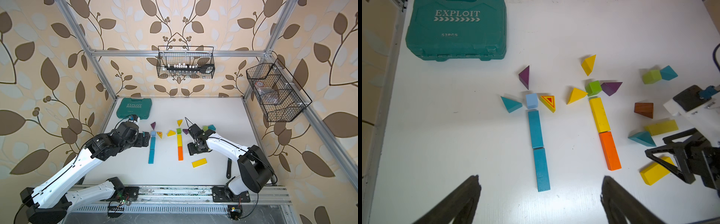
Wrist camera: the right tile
How big is the gap between the gripper tips and the orange bar @ (610, 151)?
A. 172 millimetres
B. 294 millimetres
Answer:
B
Is the purple wedge @ (524, 77) less than 500 millimetres from the gripper's fingertips?
A. No
B. Yes
Answer:
B
Starting from the current fingertip position, how should the arm move in the gripper frame to reach the teal EXPLOIT tool case @ (454, 31)?
A. 227 millimetres left / 117 millimetres down / 322 millimetres forward
B. 227 millimetres left / 117 millimetres up / 322 millimetres forward
C. 227 millimetres right / 117 millimetres up / 322 millimetres forward
D. 227 millimetres right / 117 millimetres down / 322 millimetres forward
Answer:
B
In this image, how far are the gripper's fingertips from the red-marked yellow wedge @ (549, 103)?
A. 245 millimetres
B. 103 millimetres
C. 159 millimetres
Answer:
A
How far do the fingertips need to slide left or right to match up with the teal wedge @ (511, 105)?
A. 74 millimetres left
B. 74 millimetres right
Answer:
A
Operator check: the green cube @ (593, 88) left or right of TCP?
A. right
B. left
Answer:
A
